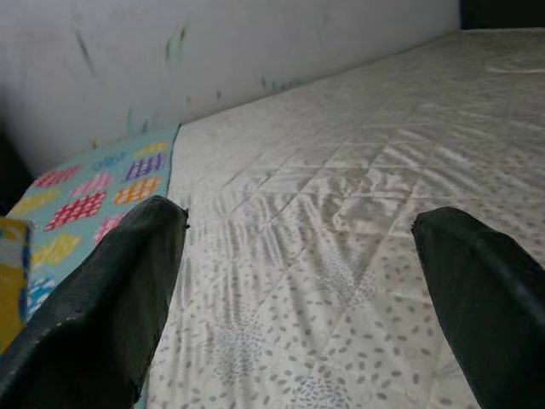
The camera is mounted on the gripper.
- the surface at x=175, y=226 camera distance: 92 mm.
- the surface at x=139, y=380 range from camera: 72 mm.
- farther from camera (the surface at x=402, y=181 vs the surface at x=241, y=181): The surface at x=241, y=181.
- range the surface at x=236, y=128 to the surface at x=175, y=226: 1028 mm.
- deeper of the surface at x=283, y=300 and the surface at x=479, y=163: The surface at x=479, y=163.
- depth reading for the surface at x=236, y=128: 1089 mm.
